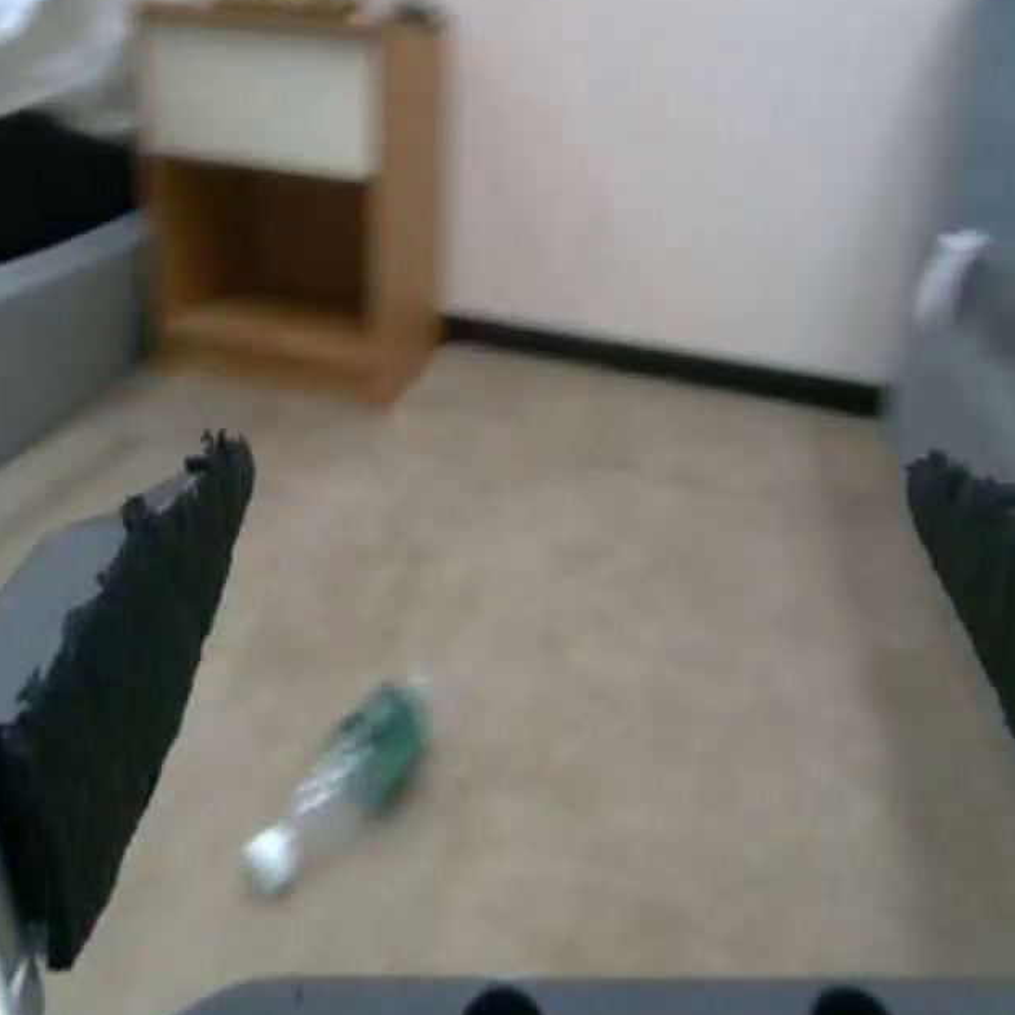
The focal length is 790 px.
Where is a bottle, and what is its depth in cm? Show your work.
Position in the image: (340, 784)
Opposite edges: (311, 770), (375, 819)
Size in the image = √((375 - 311)² + (819 - 770)²) = 81 px
Actual size ≈ 6.2 cm
Distance = focal length · actual size / size in the image = 790 · 6.2 / 81 = 60.5 cm
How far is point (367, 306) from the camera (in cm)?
141.0
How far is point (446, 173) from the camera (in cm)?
144.6
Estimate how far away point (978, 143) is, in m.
1.106
